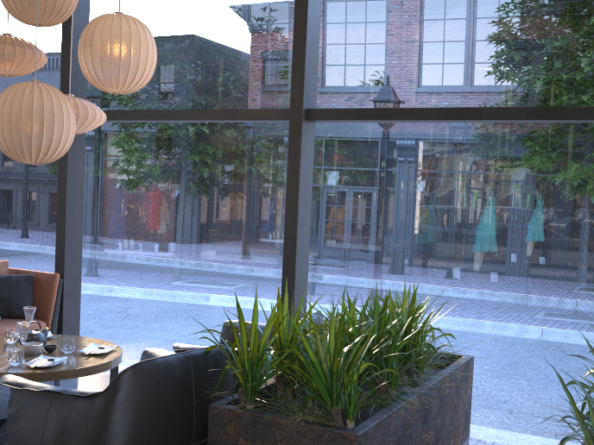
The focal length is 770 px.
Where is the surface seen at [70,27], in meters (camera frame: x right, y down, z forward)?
(-1.78, -1.53, 6.02)

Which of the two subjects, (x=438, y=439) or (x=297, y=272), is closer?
(x=438, y=439)

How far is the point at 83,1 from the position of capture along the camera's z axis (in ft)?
20.1

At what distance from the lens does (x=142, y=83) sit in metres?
4.61

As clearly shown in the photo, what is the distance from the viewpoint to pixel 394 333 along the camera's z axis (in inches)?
161

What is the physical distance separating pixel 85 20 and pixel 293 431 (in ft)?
14.0

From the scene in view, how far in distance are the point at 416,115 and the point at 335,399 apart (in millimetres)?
2262

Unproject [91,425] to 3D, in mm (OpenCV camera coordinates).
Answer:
(-848, 841, 3150)

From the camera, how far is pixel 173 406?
329 centimetres

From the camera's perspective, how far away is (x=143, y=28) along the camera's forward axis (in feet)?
14.9

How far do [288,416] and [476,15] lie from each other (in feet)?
9.42

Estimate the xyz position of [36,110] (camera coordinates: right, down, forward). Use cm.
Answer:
(-144, -62, 424)

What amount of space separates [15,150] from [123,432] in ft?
6.29

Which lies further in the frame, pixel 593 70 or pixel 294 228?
pixel 294 228

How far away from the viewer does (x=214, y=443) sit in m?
3.29

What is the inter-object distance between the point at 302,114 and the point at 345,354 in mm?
2113

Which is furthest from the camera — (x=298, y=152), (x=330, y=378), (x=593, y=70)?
(x=298, y=152)

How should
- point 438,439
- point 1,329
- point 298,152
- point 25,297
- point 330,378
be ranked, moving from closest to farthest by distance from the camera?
point 330,378 < point 438,439 < point 298,152 < point 1,329 < point 25,297

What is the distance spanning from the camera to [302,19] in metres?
5.10

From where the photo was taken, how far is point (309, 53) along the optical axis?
514 cm

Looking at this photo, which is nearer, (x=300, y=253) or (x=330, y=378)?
(x=330, y=378)

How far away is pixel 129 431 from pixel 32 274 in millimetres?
3304

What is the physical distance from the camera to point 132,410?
10.4 feet
